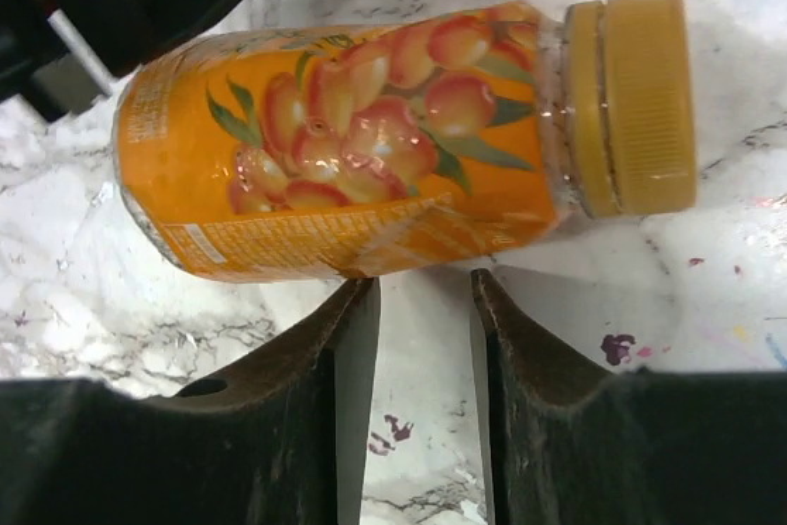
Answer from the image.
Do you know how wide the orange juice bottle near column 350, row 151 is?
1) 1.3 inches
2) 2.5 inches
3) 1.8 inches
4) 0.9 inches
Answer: 3
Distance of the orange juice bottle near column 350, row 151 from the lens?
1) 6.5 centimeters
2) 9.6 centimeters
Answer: 2
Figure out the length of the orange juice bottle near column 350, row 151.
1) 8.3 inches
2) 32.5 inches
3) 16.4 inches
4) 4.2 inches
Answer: 4
